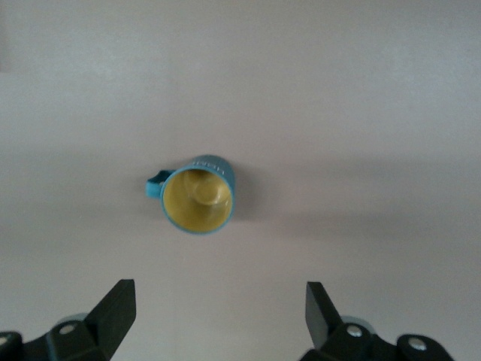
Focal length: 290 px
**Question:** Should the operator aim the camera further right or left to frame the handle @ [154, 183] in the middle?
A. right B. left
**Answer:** B. left

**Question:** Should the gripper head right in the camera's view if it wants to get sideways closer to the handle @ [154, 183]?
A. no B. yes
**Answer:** A. no

